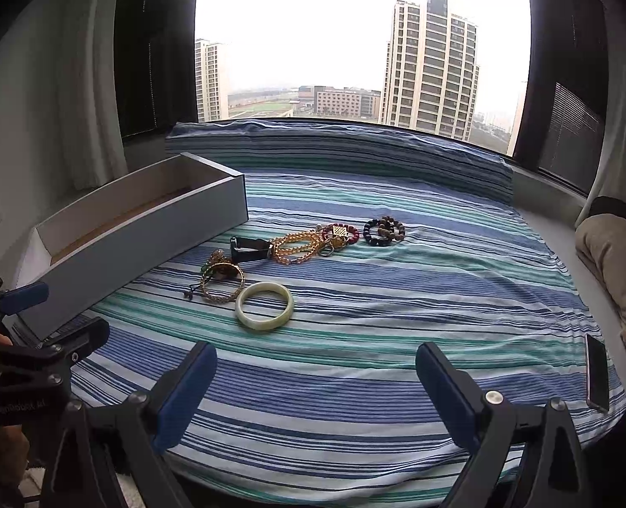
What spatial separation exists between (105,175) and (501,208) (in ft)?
4.544

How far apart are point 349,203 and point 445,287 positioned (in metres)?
0.287

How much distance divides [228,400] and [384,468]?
168 millimetres

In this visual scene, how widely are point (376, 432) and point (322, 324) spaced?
0.146 m

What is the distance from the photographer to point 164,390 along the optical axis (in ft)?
0.222

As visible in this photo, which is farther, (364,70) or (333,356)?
(364,70)

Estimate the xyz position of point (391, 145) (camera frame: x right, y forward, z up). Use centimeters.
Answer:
(22.4, 67.3, 31.2)

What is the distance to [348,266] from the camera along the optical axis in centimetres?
39.3

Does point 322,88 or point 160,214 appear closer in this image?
point 160,214

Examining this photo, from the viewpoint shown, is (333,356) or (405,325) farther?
(405,325)

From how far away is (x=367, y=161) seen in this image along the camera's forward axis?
0.707 m

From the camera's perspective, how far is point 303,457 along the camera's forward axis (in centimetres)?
18.0

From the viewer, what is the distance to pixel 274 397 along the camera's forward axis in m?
0.229

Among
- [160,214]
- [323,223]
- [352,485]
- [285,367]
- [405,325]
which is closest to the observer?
[352,485]

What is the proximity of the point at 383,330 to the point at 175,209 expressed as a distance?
0.353 m

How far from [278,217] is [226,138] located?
41.4 cm

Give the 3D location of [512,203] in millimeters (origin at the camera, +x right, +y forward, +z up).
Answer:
(664, 662, 179)

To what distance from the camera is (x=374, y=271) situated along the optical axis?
386 mm

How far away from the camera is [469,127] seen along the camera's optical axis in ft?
2.406

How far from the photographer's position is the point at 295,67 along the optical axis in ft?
2.349

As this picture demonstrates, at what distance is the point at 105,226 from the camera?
48.8cm

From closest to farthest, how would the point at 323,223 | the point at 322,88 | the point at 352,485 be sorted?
the point at 352,485 → the point at 323,223 → the point at 322,88

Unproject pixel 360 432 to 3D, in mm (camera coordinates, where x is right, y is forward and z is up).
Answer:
(45, 200, -168)
